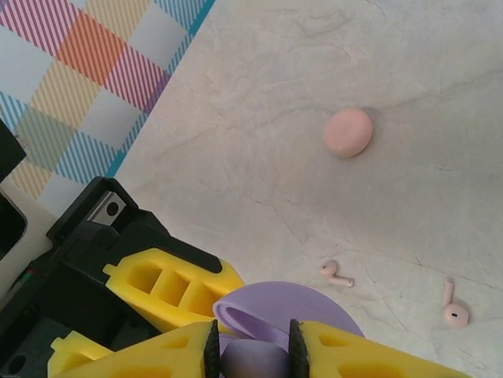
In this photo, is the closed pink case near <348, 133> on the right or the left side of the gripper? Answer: right
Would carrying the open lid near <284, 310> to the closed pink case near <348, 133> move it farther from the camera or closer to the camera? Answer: farther
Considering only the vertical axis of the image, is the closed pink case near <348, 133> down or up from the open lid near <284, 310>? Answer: up
